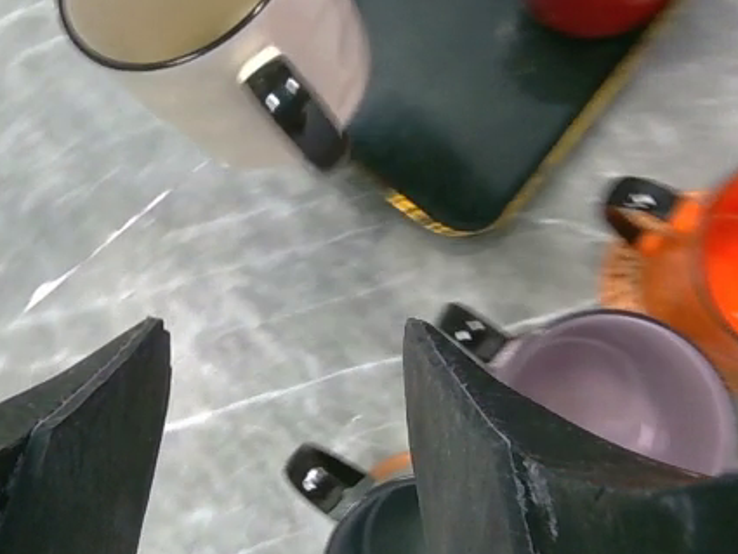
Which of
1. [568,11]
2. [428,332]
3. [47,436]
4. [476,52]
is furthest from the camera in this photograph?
[476,52]

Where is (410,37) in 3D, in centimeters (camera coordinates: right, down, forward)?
(2.4, -14.0, 39.9)

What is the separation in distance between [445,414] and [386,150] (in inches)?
11.83

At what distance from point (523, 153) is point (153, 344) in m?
0.293

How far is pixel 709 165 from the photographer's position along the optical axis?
1.241ft

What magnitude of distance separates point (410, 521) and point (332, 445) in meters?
0.056

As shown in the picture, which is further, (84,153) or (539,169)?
(84,153)

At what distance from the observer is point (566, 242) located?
37.9 cm

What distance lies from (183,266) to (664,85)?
0.947 ft

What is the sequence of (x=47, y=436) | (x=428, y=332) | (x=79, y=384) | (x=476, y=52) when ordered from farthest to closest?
(x=476, y=52) > (x=428, y=332) > (x=79, y=384) > (x=47, y=436)

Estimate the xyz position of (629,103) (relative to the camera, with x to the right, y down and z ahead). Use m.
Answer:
(0.143, -0.096, 0.386)

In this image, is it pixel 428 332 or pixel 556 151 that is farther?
pixel 556 151

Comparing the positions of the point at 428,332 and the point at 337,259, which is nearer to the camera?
the point at 428,332

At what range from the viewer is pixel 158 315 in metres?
0.391

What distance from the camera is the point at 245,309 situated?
38.8 centimetres

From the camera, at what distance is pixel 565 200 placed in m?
0.382

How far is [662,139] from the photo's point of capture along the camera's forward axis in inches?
15.04

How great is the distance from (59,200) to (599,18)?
326 millimetres

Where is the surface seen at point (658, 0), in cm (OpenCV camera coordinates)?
(14.6, -14.0, 35.3)

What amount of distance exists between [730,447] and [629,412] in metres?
0.083

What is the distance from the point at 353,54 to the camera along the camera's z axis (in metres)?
0.245

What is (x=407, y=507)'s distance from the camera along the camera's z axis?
35.3cm

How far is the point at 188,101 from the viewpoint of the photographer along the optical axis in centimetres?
21.2
